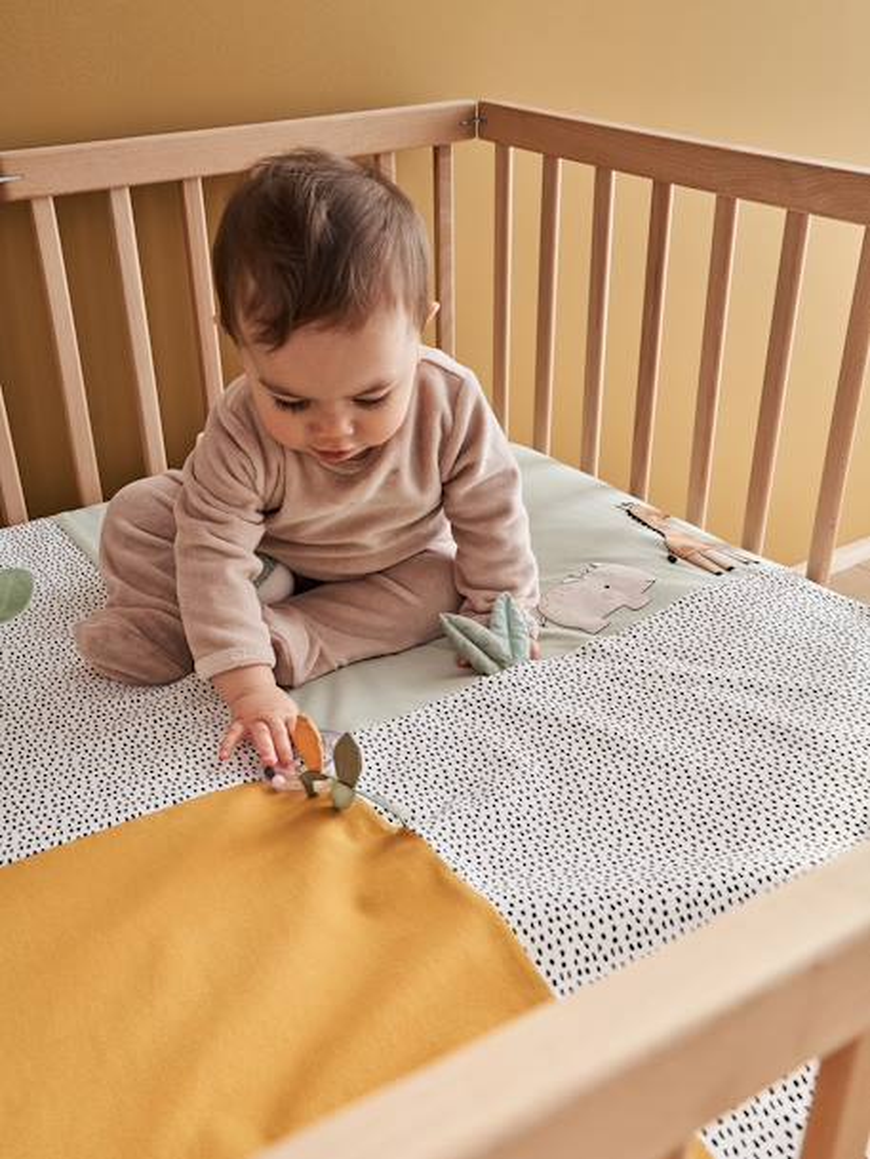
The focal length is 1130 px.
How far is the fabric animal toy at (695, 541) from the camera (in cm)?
127.0
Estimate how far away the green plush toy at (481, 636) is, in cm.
107.8
